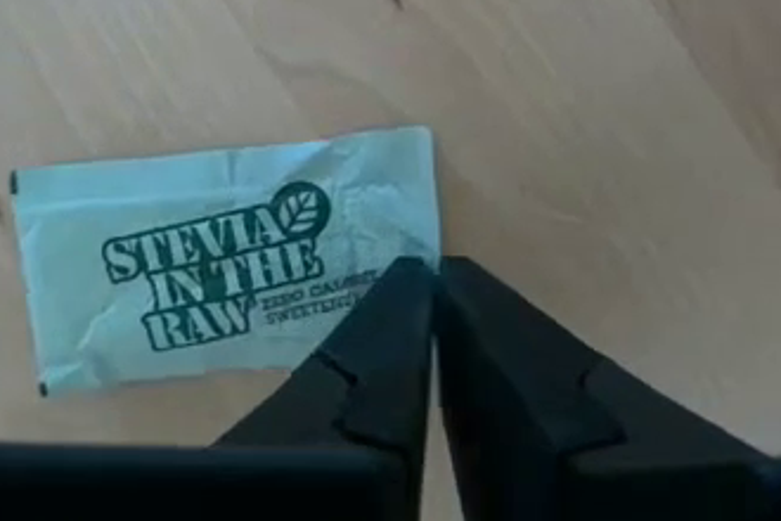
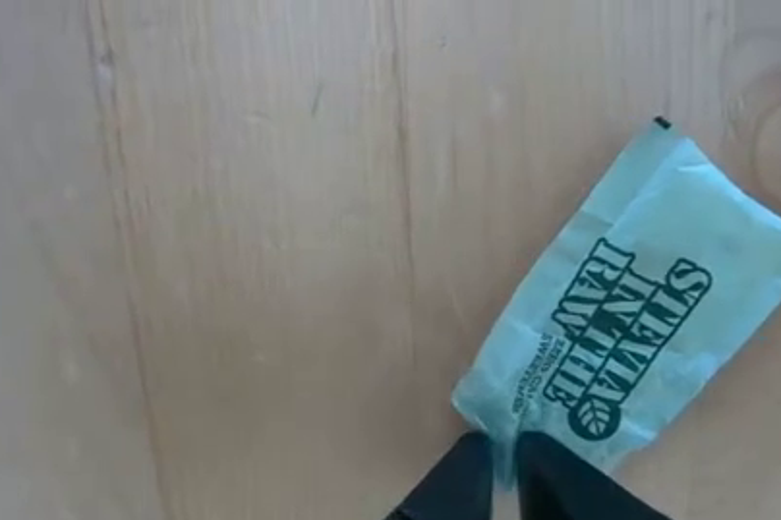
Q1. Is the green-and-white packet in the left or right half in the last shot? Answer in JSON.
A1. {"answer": "right"}

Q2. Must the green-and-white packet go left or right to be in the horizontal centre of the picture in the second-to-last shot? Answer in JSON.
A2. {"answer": "right"}

